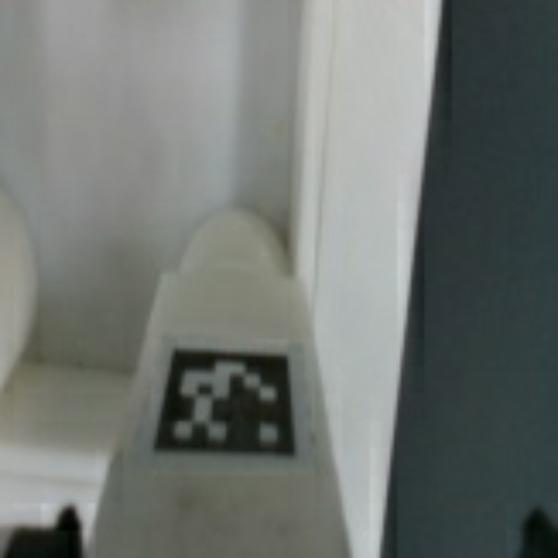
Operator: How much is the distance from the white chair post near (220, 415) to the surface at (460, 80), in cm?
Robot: 9.0
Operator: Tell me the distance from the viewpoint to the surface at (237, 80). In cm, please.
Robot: 13.7
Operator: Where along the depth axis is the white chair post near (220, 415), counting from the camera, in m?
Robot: 0.084
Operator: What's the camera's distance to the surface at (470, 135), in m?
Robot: 0.144
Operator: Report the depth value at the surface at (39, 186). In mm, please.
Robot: 139
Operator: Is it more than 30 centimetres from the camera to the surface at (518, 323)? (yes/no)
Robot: No.
